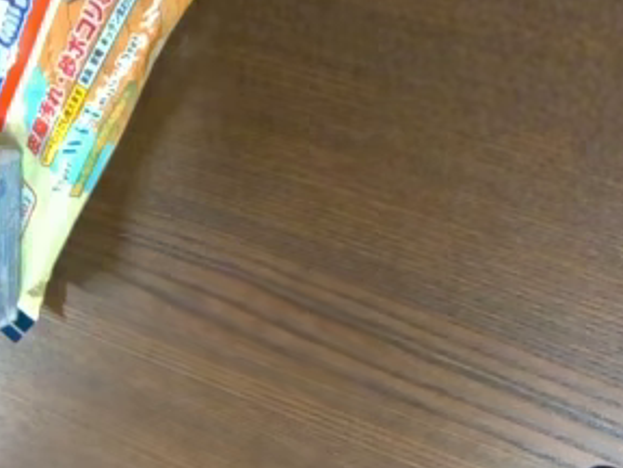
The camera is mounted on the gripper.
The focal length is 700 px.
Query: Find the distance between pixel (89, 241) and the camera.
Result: 29.3 centimeters
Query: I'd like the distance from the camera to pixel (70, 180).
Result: 26.4 centimeters
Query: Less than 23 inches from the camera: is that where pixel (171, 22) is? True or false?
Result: true
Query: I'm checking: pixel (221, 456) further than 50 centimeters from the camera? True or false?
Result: false
